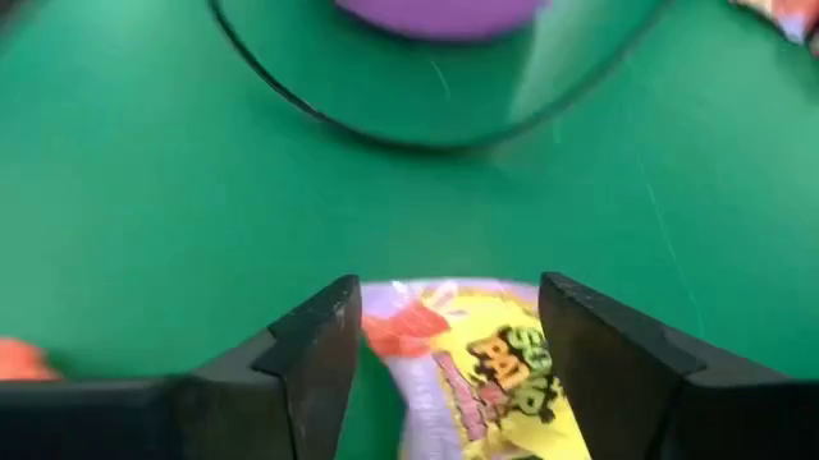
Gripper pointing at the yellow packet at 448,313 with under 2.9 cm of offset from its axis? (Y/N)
Y
